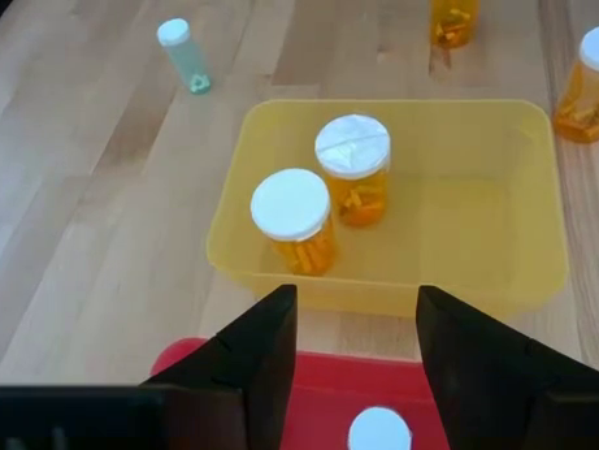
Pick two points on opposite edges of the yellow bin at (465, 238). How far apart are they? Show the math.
Physical span ≈ 18.6 cm
Edges: (217, 209), (560, 209)
Apparent span = 560 − 217 = 343 px
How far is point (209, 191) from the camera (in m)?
0.342
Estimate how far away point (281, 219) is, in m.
0.236
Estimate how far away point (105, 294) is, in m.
0.310
